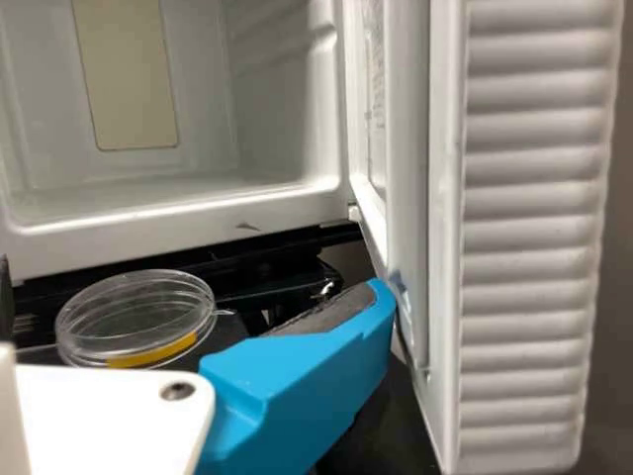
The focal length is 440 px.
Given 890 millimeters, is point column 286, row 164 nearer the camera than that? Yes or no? yes
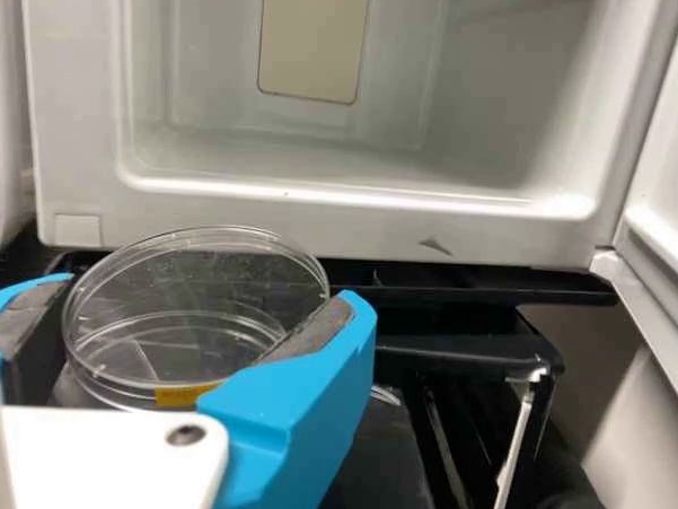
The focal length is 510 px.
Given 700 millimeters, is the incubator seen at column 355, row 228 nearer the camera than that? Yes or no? yes
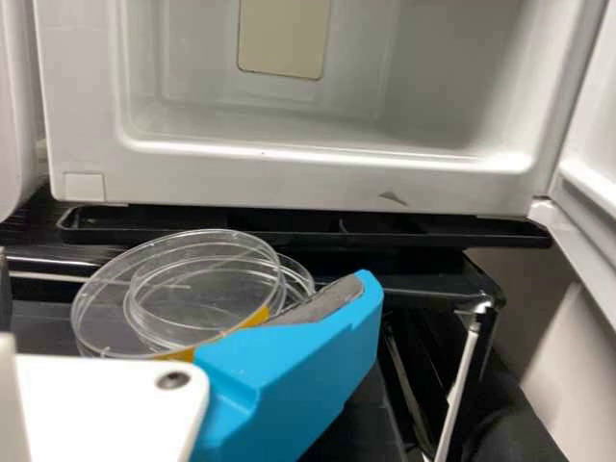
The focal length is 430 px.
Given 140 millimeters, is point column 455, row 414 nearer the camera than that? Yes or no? no
